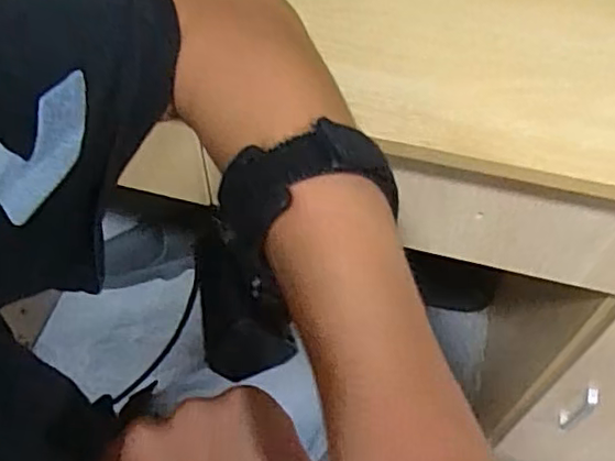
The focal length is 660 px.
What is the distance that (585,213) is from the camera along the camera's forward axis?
20.11 inches

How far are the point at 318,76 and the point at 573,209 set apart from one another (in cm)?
31.0

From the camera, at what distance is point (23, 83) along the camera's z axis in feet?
0.867

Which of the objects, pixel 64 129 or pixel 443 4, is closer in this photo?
pixel 64 129

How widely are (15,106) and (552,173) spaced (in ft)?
1.126

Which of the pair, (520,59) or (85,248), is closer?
(85,248)

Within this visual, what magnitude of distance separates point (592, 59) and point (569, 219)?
12.6 cm

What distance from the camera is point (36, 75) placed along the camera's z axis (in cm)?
26.2

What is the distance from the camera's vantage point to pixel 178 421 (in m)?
0.245

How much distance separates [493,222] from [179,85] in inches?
13.55

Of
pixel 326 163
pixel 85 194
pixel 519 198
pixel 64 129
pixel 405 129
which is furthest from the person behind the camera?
pixel 519 198

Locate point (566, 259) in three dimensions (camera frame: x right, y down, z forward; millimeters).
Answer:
(220, 24, 563)

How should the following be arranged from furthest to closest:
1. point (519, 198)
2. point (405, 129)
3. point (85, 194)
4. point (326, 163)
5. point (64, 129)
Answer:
1. point (519, 198)
2. point (405, 129)
3. point (85, 194)
4. point (64, 129)
5. point (326, 163)

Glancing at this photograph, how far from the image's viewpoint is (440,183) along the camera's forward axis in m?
0.522

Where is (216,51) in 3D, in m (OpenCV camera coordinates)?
(-0.040, -0.078, 0.282)

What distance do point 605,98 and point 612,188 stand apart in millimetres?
82

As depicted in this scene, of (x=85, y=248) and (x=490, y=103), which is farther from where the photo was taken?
(x=490, y=103)

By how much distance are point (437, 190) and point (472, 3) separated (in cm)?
16.2

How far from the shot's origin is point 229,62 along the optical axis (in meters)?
0.280

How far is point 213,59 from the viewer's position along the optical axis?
28.1 cm

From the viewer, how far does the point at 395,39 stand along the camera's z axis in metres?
0.515

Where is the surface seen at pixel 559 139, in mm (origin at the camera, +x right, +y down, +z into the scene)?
(178, -65, 466)

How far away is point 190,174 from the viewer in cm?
61.0
